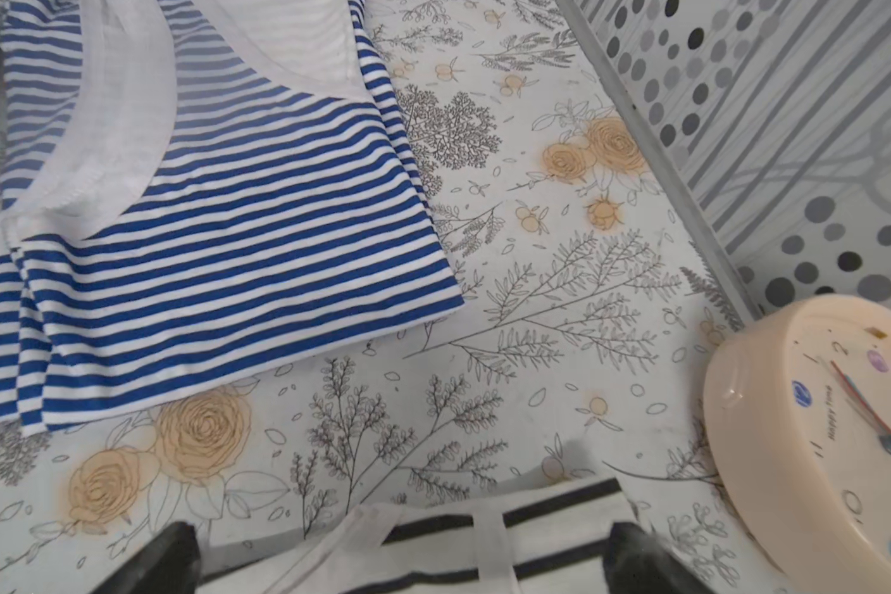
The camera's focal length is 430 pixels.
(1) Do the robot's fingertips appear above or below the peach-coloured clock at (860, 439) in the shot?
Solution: The robot's fingertips appear below the peach-coloured clock at (860, 439) in the shot.
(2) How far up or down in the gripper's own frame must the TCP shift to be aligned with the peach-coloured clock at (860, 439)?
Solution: It's 3.7 centimetres down.
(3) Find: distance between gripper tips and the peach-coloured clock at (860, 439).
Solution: 20.6 centimetres away.
